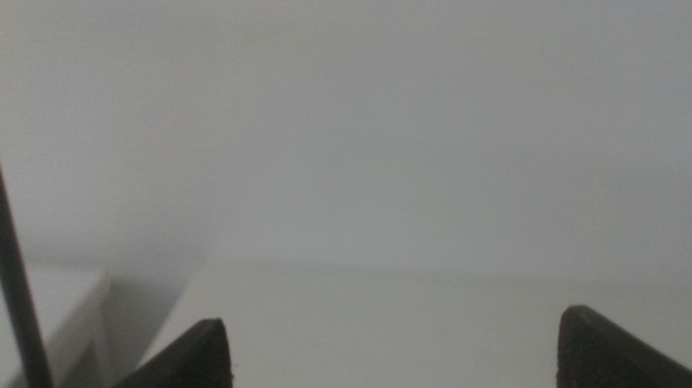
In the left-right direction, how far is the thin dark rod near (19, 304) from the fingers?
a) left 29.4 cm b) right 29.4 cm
a
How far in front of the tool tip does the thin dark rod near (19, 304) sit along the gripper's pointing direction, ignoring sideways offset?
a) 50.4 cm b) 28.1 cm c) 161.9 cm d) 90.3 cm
b
